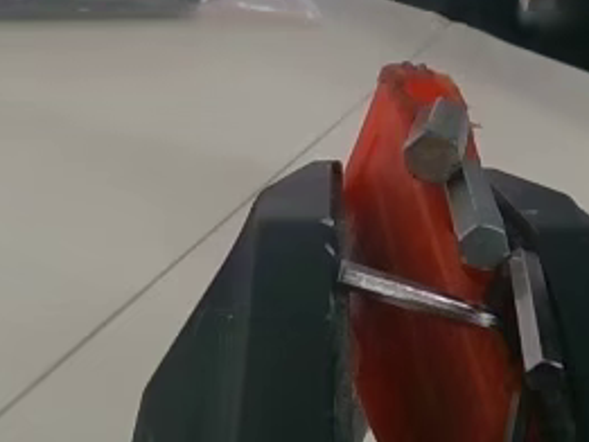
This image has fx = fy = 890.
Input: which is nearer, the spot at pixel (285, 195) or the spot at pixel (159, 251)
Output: spot at pixel (285, 195)
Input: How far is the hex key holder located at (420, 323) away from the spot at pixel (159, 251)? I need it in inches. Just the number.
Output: 12.4
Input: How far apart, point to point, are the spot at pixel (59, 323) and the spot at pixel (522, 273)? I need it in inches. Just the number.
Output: 11.3
